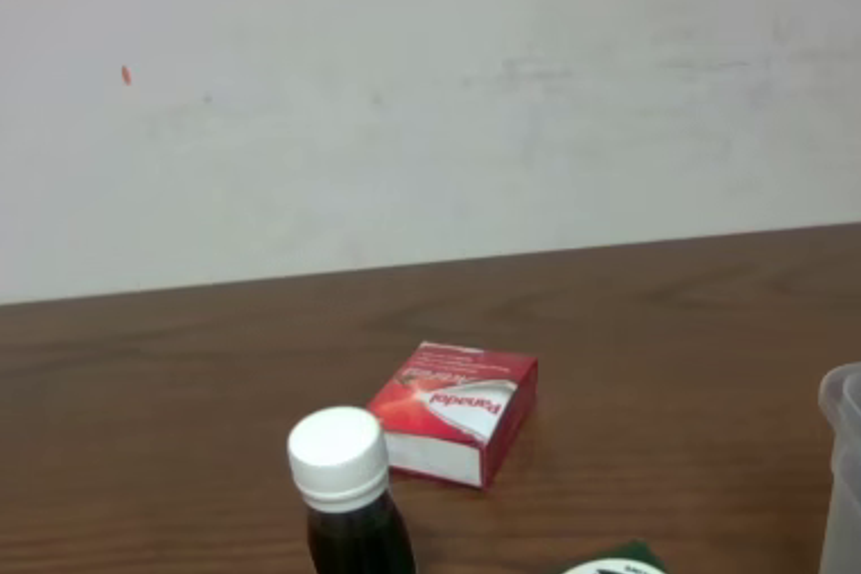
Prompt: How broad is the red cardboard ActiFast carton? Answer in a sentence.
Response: I'd put it at 3.0 in.

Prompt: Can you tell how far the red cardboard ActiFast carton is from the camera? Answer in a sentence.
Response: The camera is 14.8 in from the red cardboard ActiFast carton.

